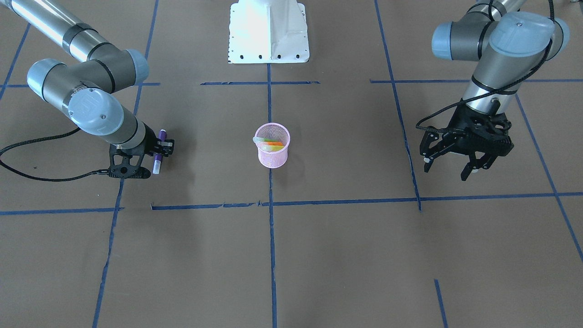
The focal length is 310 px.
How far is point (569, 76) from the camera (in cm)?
107.0
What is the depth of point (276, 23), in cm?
97.9
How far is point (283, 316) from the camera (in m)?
0.72
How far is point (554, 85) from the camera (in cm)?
104.3
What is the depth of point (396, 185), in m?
0.87
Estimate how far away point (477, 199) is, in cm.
87.0
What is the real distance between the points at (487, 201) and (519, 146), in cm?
22.9
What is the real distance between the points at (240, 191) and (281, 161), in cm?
13.6
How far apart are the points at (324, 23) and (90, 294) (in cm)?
106.4
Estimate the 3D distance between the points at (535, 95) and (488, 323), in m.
0.74
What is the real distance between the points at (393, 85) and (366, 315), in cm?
68.7
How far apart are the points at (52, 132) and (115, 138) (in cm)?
44.8
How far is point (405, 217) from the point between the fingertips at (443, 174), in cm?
19.2
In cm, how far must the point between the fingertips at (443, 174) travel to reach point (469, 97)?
19.4
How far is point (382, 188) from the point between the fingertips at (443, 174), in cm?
19.9
